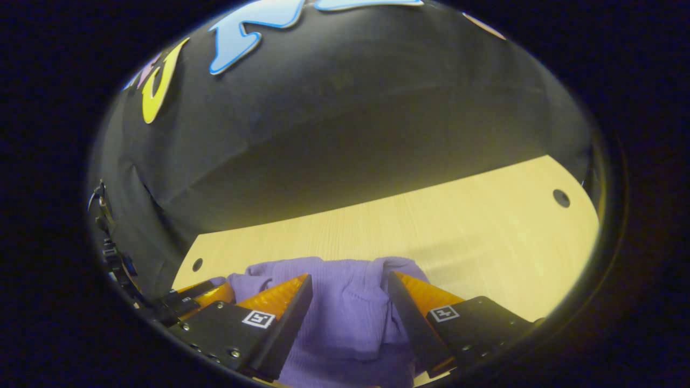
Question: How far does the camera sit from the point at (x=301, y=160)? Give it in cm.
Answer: I'd estimate 26.5 cm.

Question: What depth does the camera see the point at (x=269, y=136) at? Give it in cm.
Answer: That's 23.6 cm.

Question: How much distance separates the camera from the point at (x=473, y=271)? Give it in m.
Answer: Approximately 0.141 m.

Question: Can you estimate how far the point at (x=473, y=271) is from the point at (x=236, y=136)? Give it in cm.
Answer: Best guess: 40.5 cm.

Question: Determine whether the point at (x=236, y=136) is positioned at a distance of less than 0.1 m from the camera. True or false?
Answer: False.

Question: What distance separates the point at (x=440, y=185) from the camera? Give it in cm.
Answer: Approximately 28.2 cm.

